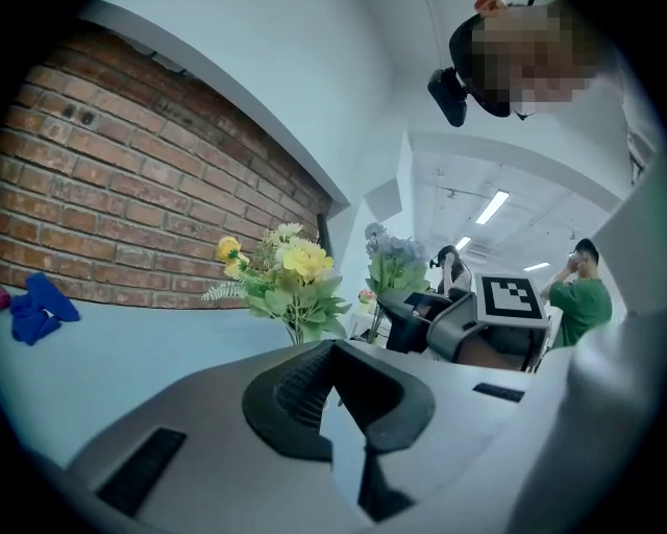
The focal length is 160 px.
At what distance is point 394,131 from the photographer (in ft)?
2.625

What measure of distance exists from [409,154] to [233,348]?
1.492 meters

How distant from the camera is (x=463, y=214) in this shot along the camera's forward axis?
296.2cm

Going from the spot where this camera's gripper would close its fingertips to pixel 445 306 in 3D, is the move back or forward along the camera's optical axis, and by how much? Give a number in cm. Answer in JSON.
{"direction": "forward", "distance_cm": 3.7}

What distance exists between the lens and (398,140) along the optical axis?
0.781m

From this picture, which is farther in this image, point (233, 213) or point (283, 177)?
point (283, 177)

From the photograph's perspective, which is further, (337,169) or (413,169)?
(413,169)

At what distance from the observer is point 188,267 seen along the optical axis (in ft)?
1.288

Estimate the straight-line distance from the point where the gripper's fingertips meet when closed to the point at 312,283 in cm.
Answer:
9.2

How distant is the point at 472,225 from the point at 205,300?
197.80 inches

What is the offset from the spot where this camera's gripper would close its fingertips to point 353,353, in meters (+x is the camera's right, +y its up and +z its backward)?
(0.005, 0.000, 0.024)

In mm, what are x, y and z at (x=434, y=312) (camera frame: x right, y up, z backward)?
(114, -54, -153)

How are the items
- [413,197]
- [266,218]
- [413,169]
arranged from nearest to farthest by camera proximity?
[266,218], [413,169], [413,197]

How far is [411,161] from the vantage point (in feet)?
3.575

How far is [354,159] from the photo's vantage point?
2.586 feet

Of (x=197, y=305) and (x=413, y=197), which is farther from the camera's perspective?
(x=413, y=197)

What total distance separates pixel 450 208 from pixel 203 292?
13.972 ft

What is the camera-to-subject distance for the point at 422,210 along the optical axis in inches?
139.56

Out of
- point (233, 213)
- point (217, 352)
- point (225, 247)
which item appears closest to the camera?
point (225, 247)

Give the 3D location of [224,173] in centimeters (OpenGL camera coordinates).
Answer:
(-34.8, 29.3, -41.2)

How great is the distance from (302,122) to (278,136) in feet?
0.322

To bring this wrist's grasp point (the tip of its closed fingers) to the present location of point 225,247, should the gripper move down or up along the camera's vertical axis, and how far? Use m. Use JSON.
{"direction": "up", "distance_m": 0.077}

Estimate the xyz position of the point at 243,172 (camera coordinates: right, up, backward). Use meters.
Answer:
(-0.309, 0.319, -0.463)

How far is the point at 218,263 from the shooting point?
0.479 m

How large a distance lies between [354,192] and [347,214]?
0.140 metres

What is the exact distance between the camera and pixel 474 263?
4.144 meters

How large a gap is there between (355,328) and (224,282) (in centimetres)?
99.9
